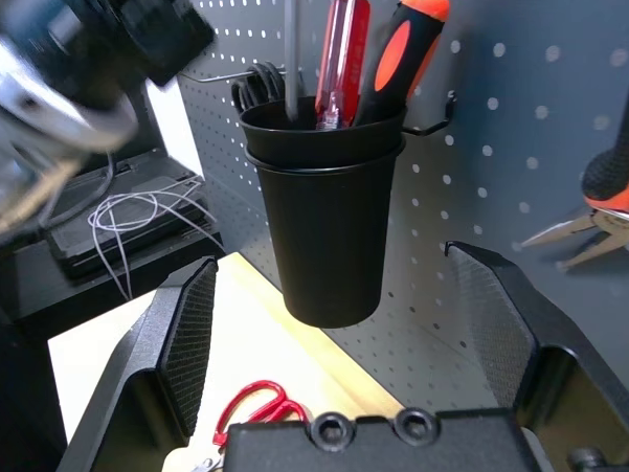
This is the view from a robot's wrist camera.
Q1. Farther one, the spot at (157, 238) or the spot at (509, 195)?
[1] the spot at (157, 238) [2] the spot at (509, 195)
A1. 1

Q2. Is the separation between the spot at (304, 357) and the camera under 20cm?
[1] No [2] Yes
A2. 1

Q3. Along the camera's optical axis, how much farther is the spot at (251, 245) than the spot at (493, 162)?
[1] 91cm [2] 21cm [3] 56cm [4] 34cm
A3. 4

